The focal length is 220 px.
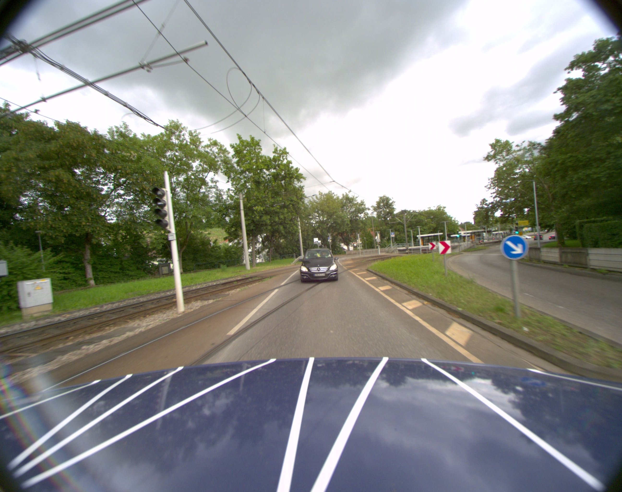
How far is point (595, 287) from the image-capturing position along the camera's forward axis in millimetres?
7936

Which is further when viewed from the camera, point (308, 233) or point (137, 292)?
point (308, 233)

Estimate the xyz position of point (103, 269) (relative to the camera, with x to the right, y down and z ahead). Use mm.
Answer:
(-16506, 1668, 17227)

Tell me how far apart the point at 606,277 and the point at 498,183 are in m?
25.5

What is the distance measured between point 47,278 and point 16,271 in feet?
3.59

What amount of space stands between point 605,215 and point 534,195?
20294 millimetres

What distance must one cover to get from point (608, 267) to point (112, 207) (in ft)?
83.5

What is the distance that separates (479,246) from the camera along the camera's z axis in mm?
47786

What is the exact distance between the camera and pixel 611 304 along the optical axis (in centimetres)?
582

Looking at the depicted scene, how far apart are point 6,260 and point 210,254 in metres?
19.5

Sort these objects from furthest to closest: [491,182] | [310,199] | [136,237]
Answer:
[310,199]
[491,182]
[136,237]

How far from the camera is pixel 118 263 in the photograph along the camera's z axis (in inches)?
732

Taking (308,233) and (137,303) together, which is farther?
(308,233)

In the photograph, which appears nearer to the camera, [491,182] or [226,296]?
[226,296]

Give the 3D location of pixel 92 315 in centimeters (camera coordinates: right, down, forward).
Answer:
(-785, 238, 780)

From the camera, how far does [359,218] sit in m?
49.7

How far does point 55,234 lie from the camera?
42.5 feet

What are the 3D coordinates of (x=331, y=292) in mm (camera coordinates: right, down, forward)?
(819, 1825, 9058)

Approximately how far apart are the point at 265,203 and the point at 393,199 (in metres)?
48.6

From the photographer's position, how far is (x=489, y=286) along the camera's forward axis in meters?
8.65

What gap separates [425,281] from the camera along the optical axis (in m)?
8.58

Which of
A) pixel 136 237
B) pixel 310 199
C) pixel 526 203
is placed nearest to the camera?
pixel 136 237

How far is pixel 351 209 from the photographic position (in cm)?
5106
